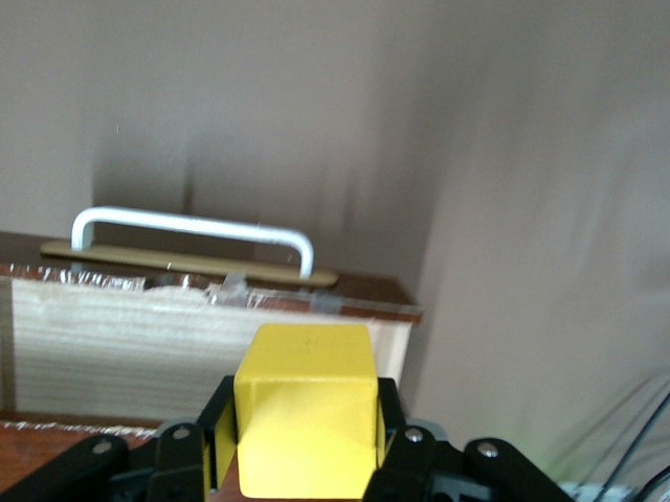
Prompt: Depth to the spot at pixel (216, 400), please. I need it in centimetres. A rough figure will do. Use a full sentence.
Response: The estimated depth of the spot at pixel (216, 400) from the camera is 14 centimetres.

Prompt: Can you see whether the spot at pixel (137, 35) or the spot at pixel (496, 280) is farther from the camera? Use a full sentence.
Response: Looking at the spot at pixel (137, 35) and the spot at pixel (496, 280), the one further back is the spot at pixel (496, 280).

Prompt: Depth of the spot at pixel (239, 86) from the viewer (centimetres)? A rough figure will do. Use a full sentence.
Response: Seen from the camera, the spot at pixel (239, 86) lies at a depth of 40 centimetres.

